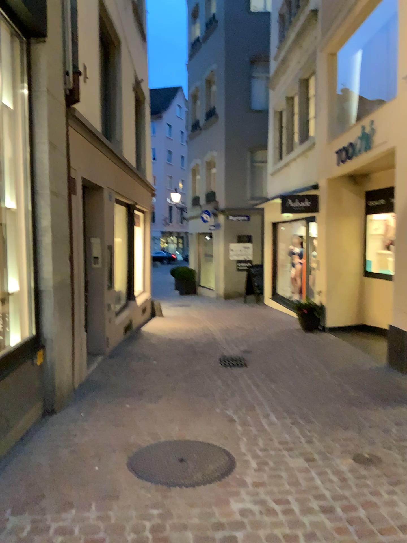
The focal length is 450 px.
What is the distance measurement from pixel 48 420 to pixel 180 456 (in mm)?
1382

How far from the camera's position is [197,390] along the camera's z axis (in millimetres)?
4816

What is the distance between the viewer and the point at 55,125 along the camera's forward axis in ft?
12.6

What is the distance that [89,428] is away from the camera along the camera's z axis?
3697mm

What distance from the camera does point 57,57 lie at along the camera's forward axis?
3770mm

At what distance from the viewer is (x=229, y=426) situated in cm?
378

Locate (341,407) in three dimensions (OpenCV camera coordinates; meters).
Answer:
(1.31, 1.34, 4.25)

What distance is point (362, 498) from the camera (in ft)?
8.35

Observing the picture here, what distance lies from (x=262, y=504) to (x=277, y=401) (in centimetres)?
196

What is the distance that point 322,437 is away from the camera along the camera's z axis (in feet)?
11.6

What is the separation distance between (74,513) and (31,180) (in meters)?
2.64

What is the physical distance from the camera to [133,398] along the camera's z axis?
14.9 feet

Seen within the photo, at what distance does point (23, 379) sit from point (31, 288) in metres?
0.83

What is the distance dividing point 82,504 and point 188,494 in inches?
23.5

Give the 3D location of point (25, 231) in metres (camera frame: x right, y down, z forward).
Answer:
(-1.51, -0.29, 3.84)

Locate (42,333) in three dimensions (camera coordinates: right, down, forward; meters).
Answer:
(-1.36, 0.57, 3.83)

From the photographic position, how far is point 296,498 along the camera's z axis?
2572 millimetres
